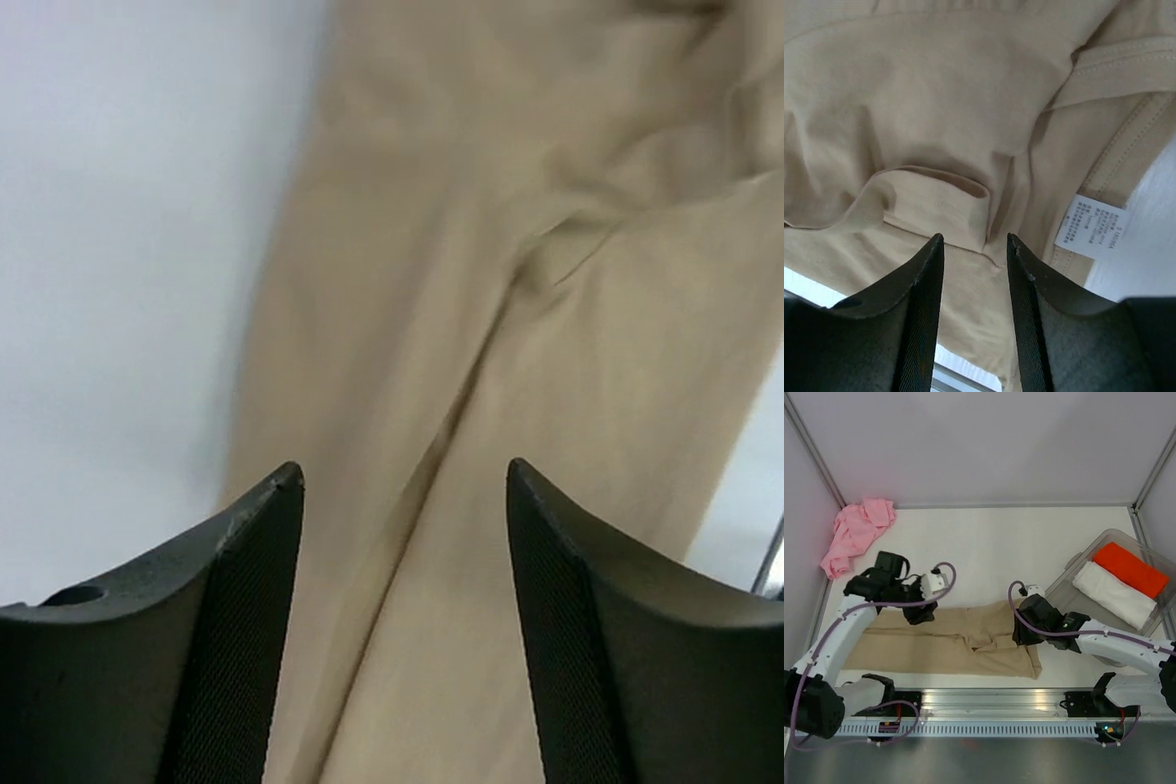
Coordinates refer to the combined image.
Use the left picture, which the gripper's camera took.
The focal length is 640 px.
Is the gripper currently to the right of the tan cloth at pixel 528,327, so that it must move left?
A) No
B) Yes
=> A
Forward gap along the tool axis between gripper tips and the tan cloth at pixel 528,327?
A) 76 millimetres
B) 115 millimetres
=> B
